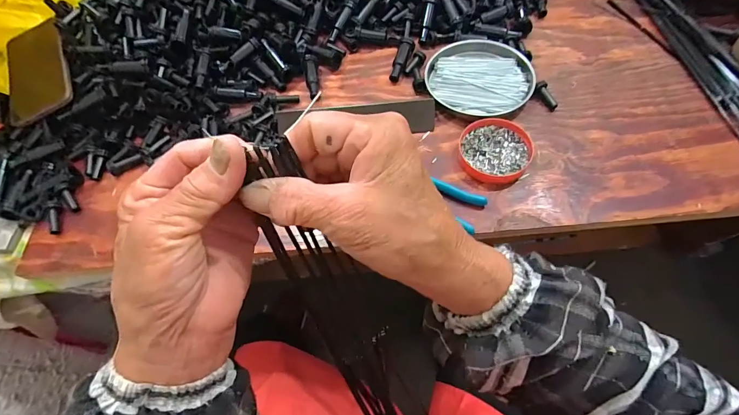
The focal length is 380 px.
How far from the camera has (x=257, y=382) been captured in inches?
20.74

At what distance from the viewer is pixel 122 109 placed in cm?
48.8

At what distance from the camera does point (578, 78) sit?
0.487 m

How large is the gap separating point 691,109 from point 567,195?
0.215 meters

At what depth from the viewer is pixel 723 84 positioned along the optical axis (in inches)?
17.99

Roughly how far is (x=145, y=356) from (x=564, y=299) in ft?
0.719

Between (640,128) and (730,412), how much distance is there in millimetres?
336

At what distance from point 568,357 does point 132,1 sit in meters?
0.651

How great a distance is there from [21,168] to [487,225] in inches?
22.35

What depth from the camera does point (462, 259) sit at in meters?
0.191

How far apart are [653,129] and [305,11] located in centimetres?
48.9

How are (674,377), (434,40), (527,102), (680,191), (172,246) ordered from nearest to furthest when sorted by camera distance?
(172,246) < (674,377) < (680,191) < (527,102) < (434,40)

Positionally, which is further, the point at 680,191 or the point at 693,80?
the point at 693,80

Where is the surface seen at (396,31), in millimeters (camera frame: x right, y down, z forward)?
(41, -261, 550)

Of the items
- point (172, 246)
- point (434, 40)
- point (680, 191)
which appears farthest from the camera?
point (434, 40)

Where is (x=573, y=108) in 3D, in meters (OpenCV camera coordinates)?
(0.257, -0.125, 0.466)

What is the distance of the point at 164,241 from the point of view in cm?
17.3

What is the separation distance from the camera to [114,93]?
0.472 m

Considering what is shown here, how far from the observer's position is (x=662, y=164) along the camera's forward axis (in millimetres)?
418

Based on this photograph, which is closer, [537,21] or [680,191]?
[680,191]

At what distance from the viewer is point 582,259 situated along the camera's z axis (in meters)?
1.207

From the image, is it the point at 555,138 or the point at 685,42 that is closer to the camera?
the point at 555,138

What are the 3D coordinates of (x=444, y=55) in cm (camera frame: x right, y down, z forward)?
(10.4, -21.0, 51.2)
